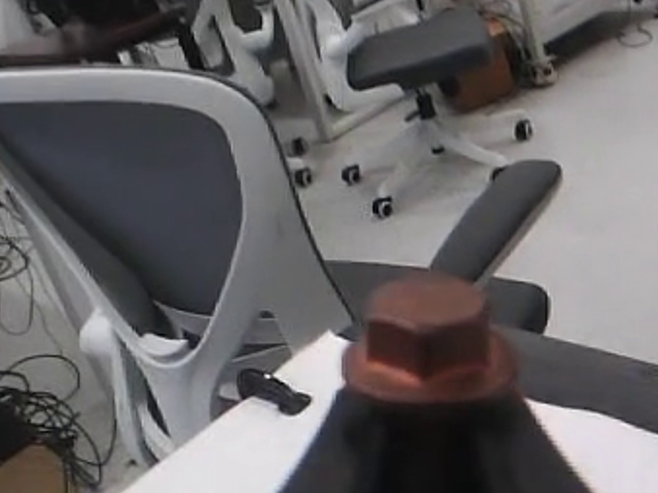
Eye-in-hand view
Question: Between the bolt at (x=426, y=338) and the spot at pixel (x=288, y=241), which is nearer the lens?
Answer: bolt at (x=426, y=338)

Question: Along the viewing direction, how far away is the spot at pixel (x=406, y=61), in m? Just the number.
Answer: 2.713

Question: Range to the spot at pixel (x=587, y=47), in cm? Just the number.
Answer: 366.3

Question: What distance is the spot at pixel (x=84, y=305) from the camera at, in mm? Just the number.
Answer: 1895

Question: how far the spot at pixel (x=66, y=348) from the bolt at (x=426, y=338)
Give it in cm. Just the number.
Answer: 264.8

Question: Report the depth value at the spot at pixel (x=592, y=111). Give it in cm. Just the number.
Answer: 304.8

